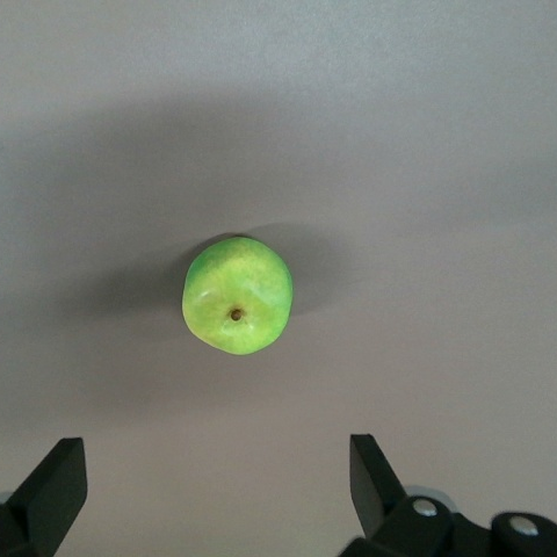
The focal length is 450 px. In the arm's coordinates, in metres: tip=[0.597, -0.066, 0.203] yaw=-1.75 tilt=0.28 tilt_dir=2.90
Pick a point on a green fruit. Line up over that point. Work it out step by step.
Green fruit: pixel (238, 293)
Where the gripper would land: (232, 287)
Offset right in the picture ≈ 0.004 m
Offset up in the picture ≈ -0.004 m
Picture right, in the arm's axes = (cos(yaw), sin(yaw)) = (cos(-1.75), sin(-1.75)) = (-0.178, -0.984)
Picture up, in the arm's axes = (-sin(yaw), cos(yaw)) = (0.984, -0.178)
Move = offset right · picture right + offset up · picture up = 0.004 · (-0.178, -0.984) + (-0.004) · (0.984, -0.178) = (-0.005, -0.003) m
Goal = tip + move = (0.597, -0.066) + (-0.005, -0.003) = (0.592, -0.069) m
Length of the move = √((-0.005)² + (-0.003)²) = 0.006 m
Already lined up (within 0.02 m)? 0.006 < 0.02, so yes
